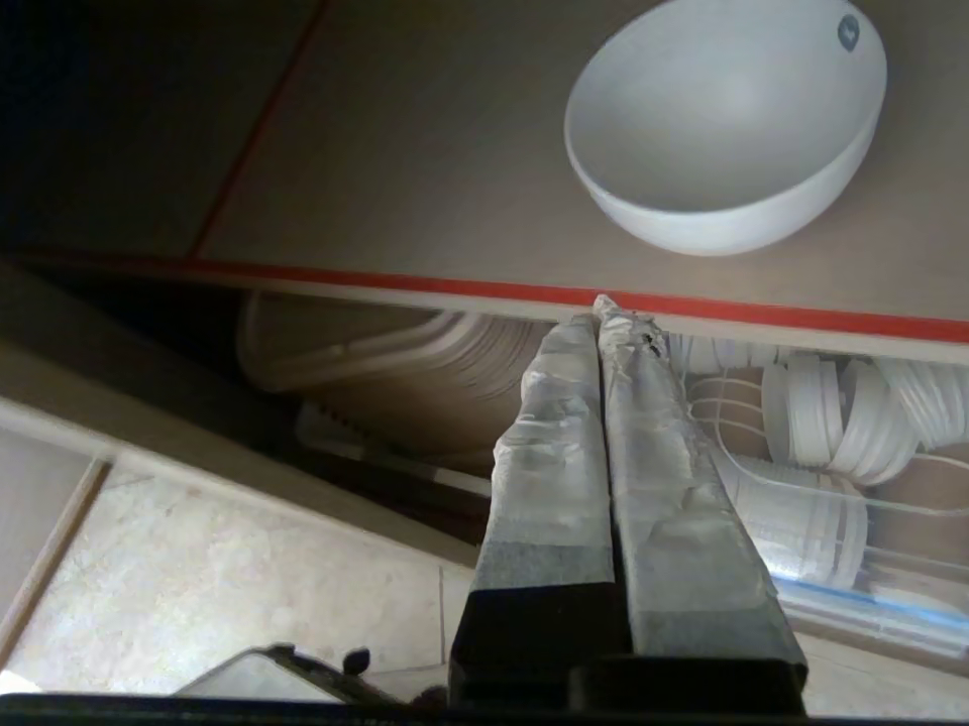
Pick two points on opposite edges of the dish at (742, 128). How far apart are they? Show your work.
Actual size ~ 11.3 cm
Edges: (564, 128), (875, 128)
Size in the image = 875 - 564 = 311 px
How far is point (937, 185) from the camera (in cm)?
26.0
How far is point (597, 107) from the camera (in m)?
0.27
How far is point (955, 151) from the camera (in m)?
0.26
